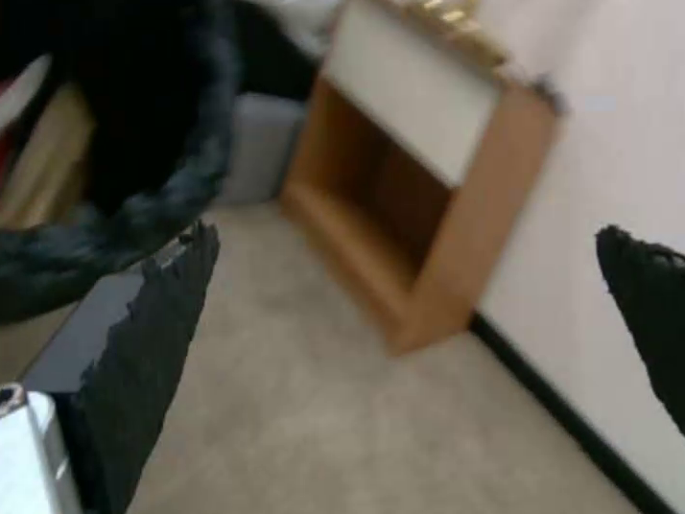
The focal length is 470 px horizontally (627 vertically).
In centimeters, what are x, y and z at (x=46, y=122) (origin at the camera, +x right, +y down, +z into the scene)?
(-29.1, -10.0, 47.6)

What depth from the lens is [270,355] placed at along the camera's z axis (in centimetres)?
75.7

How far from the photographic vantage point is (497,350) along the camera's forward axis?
110.1 centimetres

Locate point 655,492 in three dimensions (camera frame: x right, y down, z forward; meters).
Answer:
(0.619, 0.350, 0.891)

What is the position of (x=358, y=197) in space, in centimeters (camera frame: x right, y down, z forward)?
(4.5, -12.1, 126.0)

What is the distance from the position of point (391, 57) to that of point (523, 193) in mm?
372

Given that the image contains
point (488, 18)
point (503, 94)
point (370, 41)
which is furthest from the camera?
point (488, 18)

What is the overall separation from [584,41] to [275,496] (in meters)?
0.937

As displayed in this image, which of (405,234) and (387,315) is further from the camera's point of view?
(405,234)

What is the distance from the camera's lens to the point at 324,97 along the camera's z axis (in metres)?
1.037

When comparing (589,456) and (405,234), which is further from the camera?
(405,234)

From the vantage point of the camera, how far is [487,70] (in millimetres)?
761

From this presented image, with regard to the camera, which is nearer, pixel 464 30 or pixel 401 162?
pixel 464 30

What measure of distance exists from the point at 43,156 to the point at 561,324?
962 millimetres

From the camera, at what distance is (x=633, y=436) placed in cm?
91.7

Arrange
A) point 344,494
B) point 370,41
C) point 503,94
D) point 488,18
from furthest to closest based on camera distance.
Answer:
1. point 488,18
2. point 370,41
3. point 503,94
4. point 344,494

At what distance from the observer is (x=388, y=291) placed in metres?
0.935

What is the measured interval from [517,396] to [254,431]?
2.072 ft

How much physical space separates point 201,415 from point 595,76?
3.040 ft

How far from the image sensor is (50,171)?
47.2 cm

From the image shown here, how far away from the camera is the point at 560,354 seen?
101.1 cm

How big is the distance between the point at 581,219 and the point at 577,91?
0.213 metres

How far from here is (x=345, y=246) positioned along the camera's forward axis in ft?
3.268
